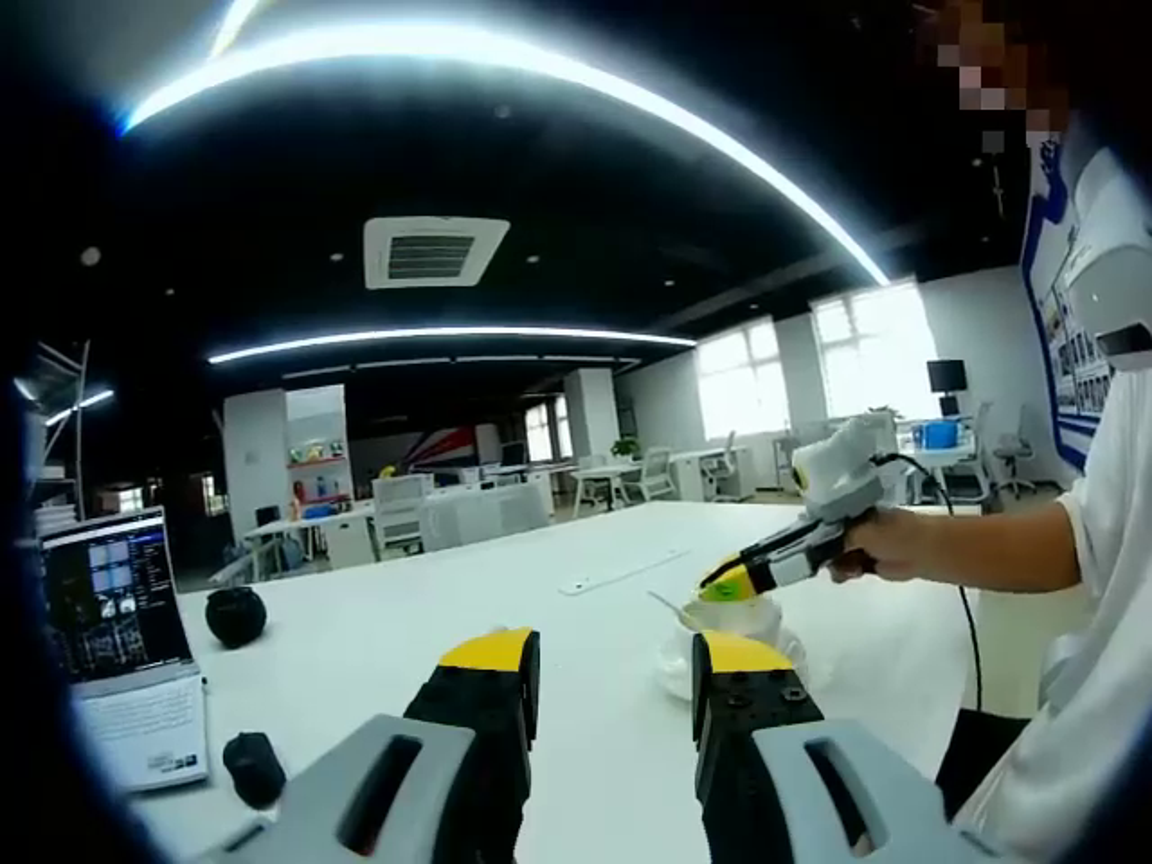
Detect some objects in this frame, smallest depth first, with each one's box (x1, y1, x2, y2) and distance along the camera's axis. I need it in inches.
- white desk: [135, 502, 970, 864]; 9.1 in
- white office chair: [373, 473, 434, 554]; 107.0 in
- black monitor: [500, 441, 527, 466]; 143.8 in
- white office chair: [623, 448, 677, 502]; 168.3 in
- white desk: [572, 463, 643, 518]; 172.9 in
- white desk: [671, 445, 756, 502]; 178.6 in
- white office chair: [700, 430, 738, 502]; 191.3 in
- green potted plant: [612, 436, 641, 459]; 206.7 in

